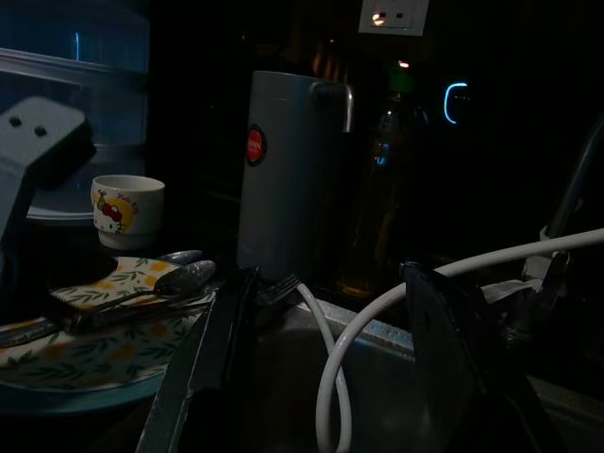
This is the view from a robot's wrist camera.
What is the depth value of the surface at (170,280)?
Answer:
38 centimetres
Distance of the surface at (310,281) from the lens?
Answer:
50 centimetres
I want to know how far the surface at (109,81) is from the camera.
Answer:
51 centimetres
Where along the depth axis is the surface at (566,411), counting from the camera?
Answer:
38 centimetres
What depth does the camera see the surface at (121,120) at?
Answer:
57 centimetres
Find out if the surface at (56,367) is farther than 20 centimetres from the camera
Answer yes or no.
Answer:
yes
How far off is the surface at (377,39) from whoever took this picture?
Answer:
49 centimetres
